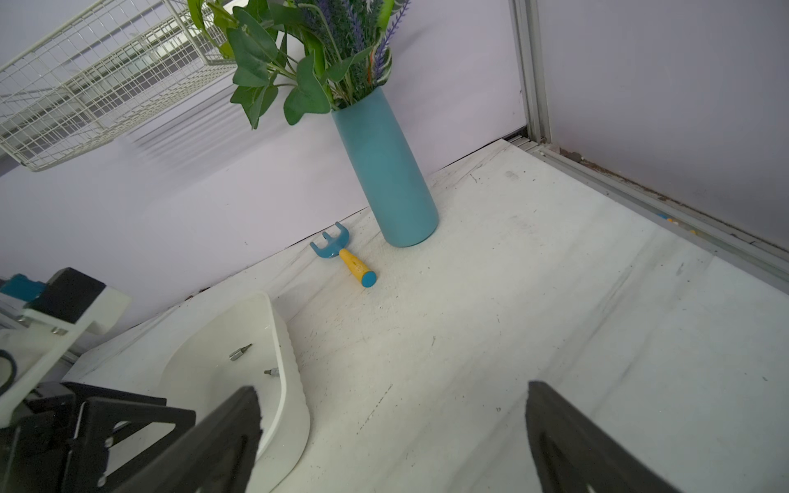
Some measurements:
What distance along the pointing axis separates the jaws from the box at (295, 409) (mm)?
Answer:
109 mm
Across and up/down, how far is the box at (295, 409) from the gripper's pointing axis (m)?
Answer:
left 0.094 m / down 0.169 m
